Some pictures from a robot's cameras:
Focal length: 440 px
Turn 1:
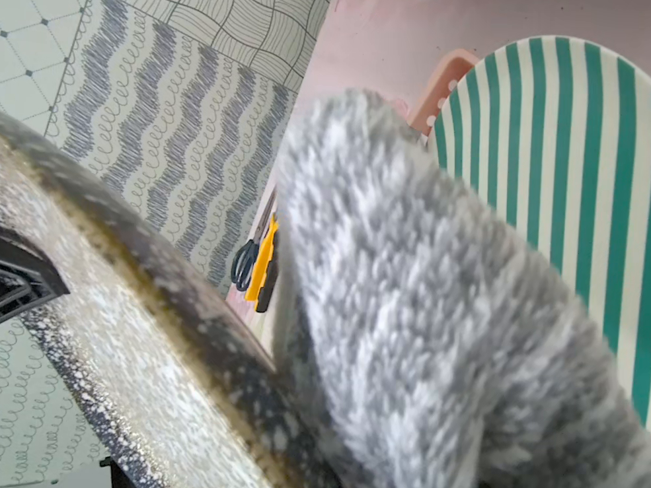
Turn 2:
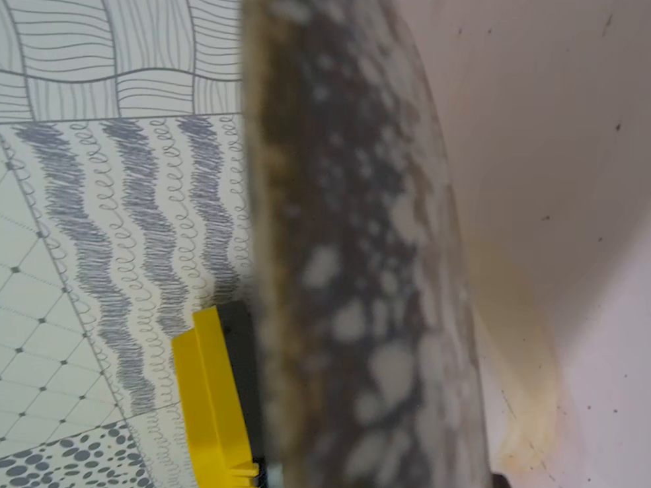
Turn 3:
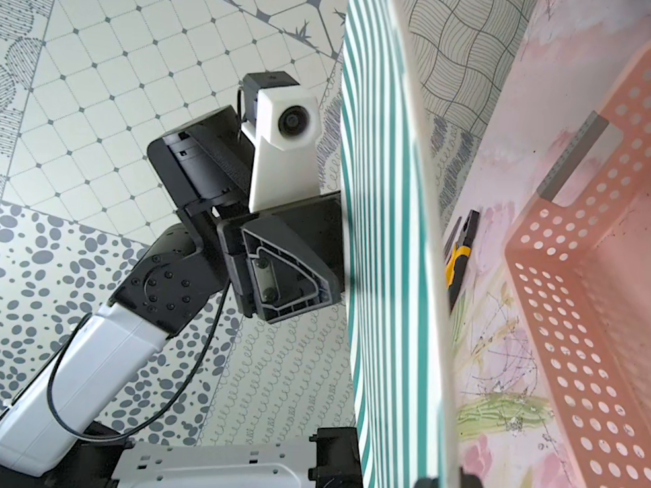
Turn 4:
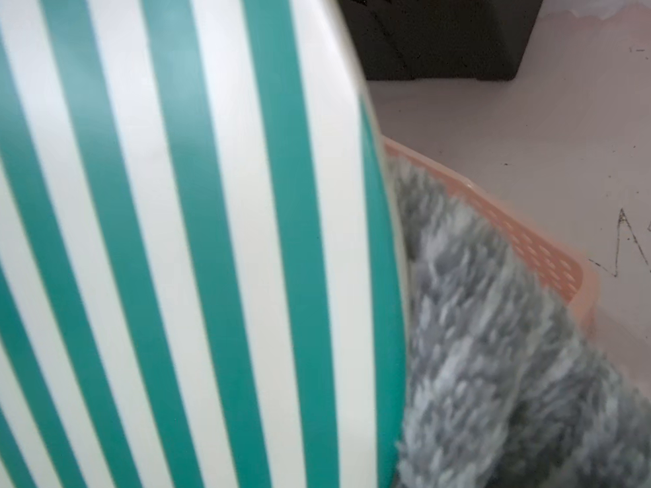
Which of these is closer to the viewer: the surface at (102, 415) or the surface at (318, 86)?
the surface at (318, 86)

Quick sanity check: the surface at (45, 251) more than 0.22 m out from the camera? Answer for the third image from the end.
yes

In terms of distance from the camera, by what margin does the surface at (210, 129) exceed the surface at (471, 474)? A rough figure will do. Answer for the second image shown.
0.40 m

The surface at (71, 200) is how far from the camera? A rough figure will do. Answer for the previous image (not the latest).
0.74 m

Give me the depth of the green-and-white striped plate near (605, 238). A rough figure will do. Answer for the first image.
0.20 m

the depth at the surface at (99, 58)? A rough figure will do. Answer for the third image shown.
0.69 m

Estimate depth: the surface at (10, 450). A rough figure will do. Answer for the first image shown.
0.78 m

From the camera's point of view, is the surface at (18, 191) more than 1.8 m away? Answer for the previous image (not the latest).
no

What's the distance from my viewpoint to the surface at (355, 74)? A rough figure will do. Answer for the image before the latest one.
0.18 m

